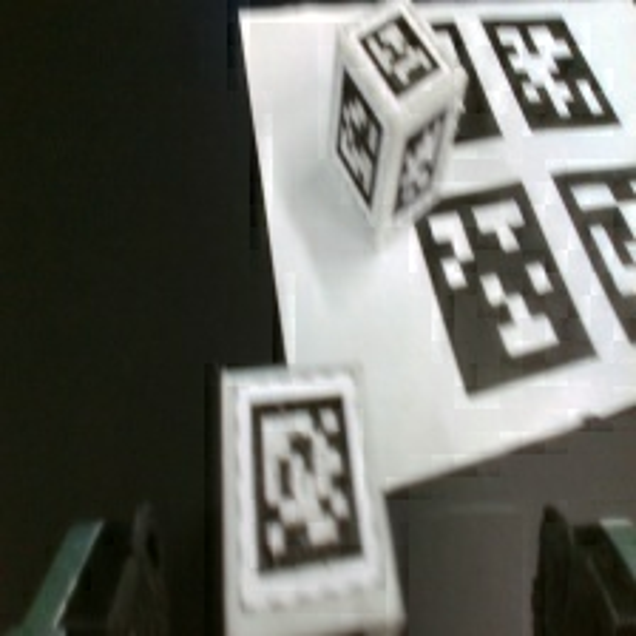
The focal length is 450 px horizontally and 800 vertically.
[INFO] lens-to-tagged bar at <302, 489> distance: 85 mm
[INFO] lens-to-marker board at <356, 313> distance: 141 mm
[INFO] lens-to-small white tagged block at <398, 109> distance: 133 mm
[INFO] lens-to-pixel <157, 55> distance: 177 mm
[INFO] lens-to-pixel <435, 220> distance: 161 mm
